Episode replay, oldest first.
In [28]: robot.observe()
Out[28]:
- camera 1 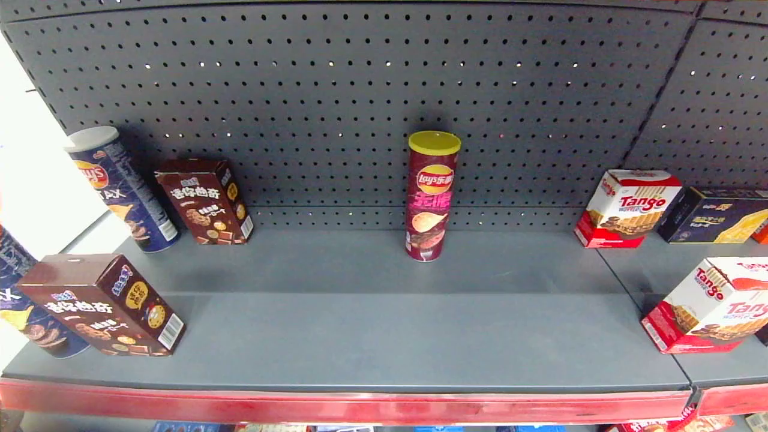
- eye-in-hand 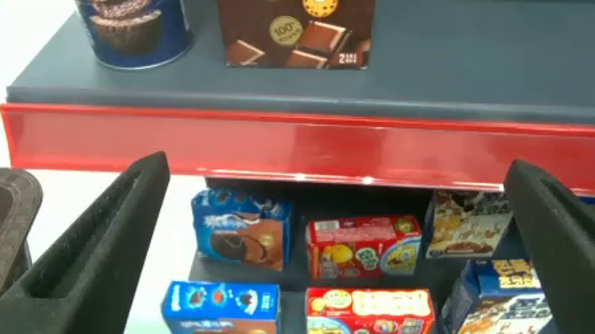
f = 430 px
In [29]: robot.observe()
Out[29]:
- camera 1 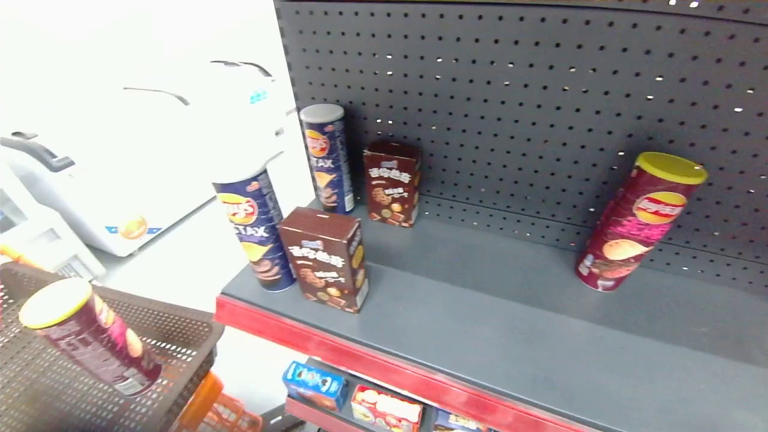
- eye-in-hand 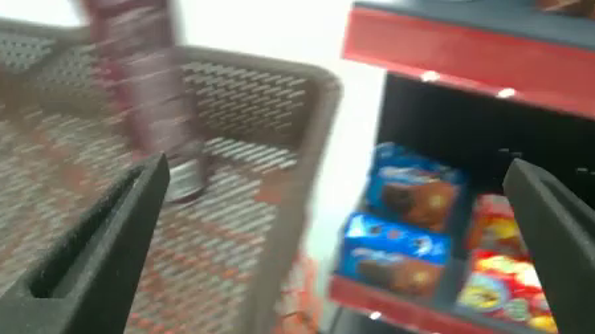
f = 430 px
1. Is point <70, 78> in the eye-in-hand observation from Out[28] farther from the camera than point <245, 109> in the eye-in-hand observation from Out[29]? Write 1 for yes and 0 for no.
0
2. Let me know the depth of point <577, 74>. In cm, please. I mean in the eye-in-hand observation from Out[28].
28.4
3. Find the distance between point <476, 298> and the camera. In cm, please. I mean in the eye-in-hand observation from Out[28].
44.2
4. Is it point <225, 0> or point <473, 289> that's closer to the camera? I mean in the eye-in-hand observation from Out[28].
point <225, 0>
